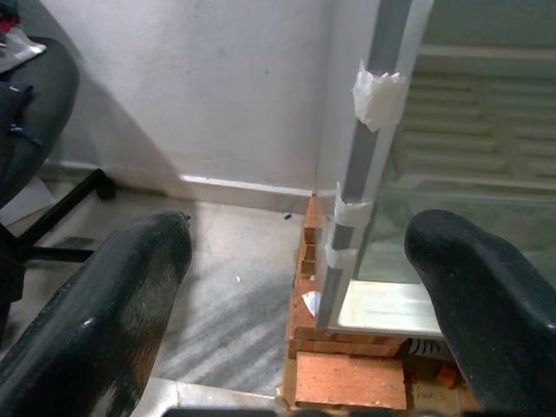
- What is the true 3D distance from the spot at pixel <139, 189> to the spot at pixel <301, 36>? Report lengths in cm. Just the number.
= 65.4
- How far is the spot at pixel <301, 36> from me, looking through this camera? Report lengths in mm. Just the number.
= 668
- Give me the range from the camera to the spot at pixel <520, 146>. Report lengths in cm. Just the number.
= 46.0
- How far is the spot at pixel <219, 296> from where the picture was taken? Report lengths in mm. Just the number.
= 855
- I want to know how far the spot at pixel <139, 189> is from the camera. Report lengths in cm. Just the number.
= 104.5
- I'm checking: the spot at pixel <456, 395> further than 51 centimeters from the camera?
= Yes
